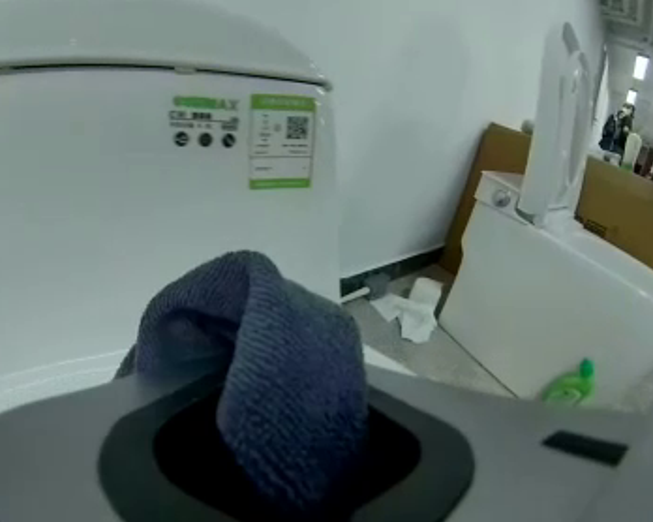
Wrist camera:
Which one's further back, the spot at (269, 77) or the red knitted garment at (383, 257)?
Not visible.
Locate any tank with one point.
(55, 216)
